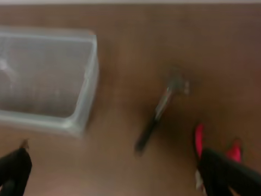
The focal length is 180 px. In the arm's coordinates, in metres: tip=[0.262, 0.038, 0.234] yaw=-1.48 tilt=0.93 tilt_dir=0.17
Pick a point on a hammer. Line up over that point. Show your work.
Hammer: at (161, 111)
Where the gripper would land: (127, 183)
Offset right in the picture ≈ 0.072 m
Offset up in the picture ≈ 0.132 m
Picture right, in the arm's axes = (cos(yaw), sin(yaw)) = (cos(-1.48), sin(-1.48)) = (0.091, -0.996)
Picture up, in the arm's axes = (-sin(yaw), cos(yaw)) = (0.996, 0.091)
Move = offset right × picture right + offset up × picture up = 0.072 × (0.091, -0.996) + 0.132 × (0.996, 0.091) = (0.138, -0.060) m
New position = tip + move = (0.262, 0.038) + (0.138, -0.060) = (0.400, -0.022) m
Length of the move = √(0.138² + (-0.060)²) = 0.150 m
Lined up to begin with (within 0.02 m)? 0.150 ≥ 0.02, so no
